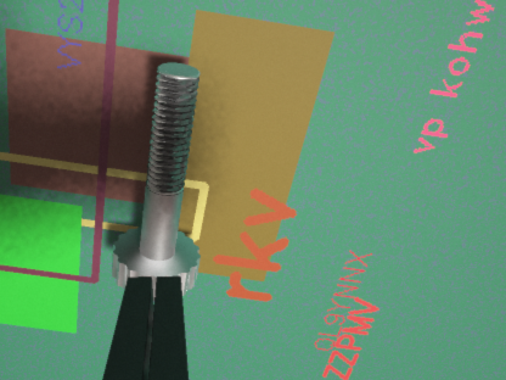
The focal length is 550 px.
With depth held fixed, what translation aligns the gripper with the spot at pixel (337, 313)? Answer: right: 8.5 cm, down: 10.0 cm
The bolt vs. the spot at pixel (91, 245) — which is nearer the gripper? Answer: the bolt
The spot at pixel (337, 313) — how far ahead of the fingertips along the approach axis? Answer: 10.8 cm
